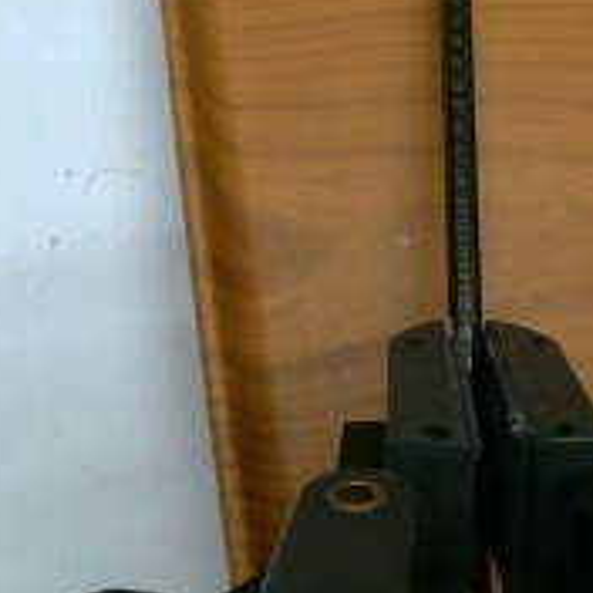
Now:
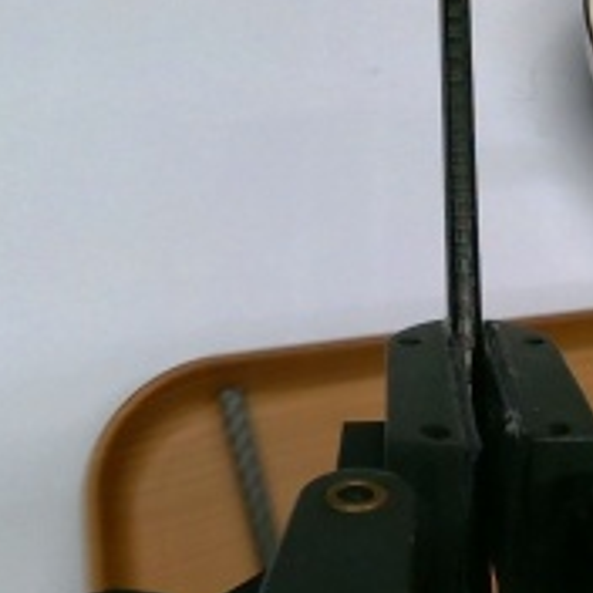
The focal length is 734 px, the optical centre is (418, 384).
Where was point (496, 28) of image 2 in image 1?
out of view
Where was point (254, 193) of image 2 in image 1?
out of view
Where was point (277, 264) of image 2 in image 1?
out of view
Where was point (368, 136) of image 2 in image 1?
out of view
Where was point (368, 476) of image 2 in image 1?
on the gripper
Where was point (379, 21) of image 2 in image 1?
out of view
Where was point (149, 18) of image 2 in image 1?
out of view
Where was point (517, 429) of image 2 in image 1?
on the gripper
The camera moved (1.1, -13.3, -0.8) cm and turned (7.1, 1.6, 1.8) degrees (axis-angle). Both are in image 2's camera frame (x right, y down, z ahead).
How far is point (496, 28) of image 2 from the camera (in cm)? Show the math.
Same point in image 1: out of view, so can't triangulate
Estimated depth ≈ 28.1 cm
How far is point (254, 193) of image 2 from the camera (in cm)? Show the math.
Same point in image 1: out of view, so can't triangulate
Estimated depth ≈ 22.1 cm
